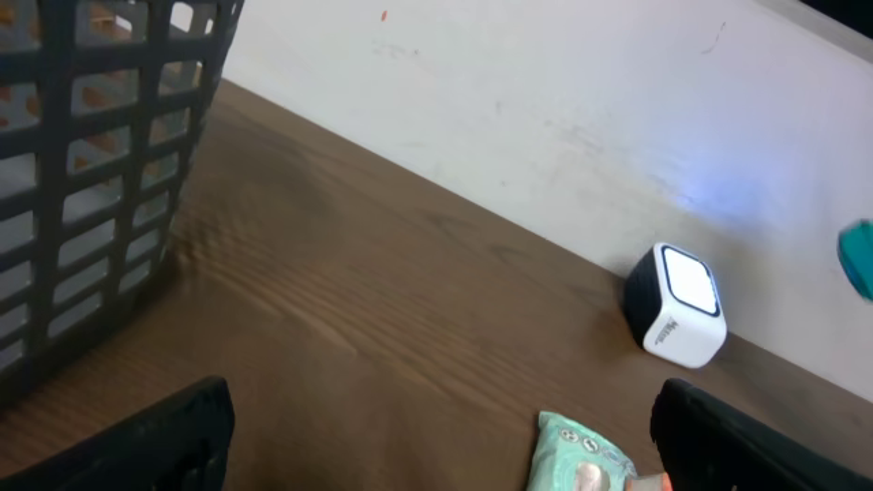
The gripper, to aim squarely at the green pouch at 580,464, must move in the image down.
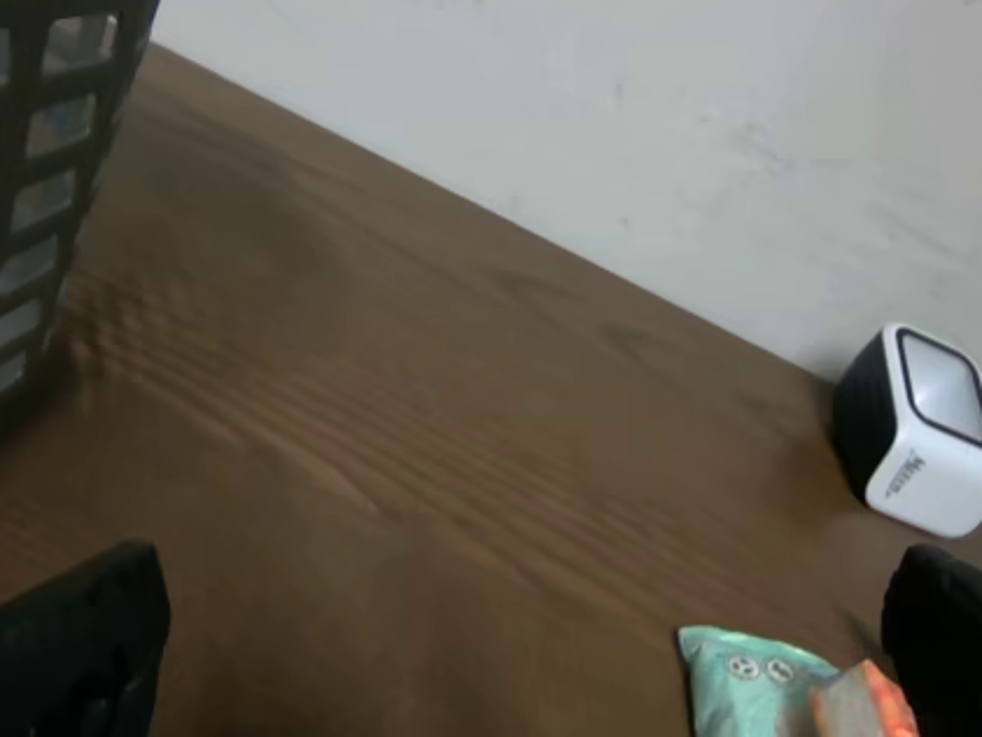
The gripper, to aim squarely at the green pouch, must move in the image down.
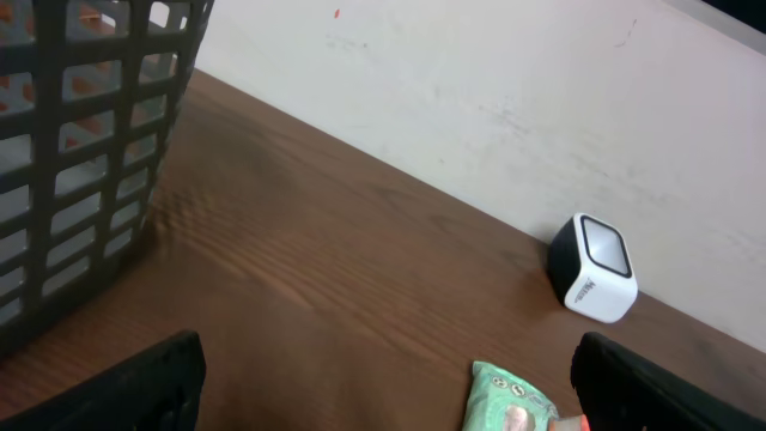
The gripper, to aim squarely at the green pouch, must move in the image down.
